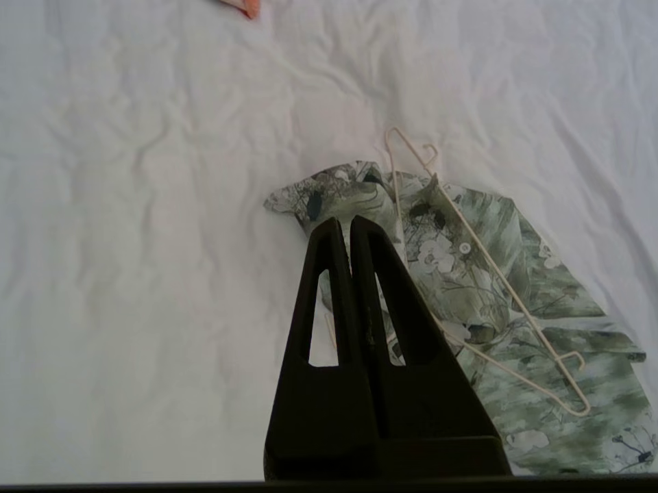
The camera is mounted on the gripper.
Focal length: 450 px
So how far is the shirt at <519, 323> from the spot at <378, 72>? Roughly is fine. around 35 centimetres
Compute the depth of the spot at <104, 273> in camera coordinates. Roughly is fine. around 46 centimetres
Find the distance between the shirt at <519, 323> and the camera. Roughly is fine. around 52 centimetres
The spot at <541, 102> vs the spot at <320, 339>, which is nearer the lens? the spot at <320, 339>
Find the depth of the spot at <184, 279>. Roughly is fine. around 48 centimetres
Checking: how far is the spot at <342, 180> from the spot at <552, 300>? Roughly is fine. around 31 centimetres
I need to know: is the spot at <378, 72> nearer the camera than the spot at <342, 180> is? True or false? false
Measure the spot at <320, 339> to the spot at <184, 279>, straight line. Roughly is fine. around 16 centimetres
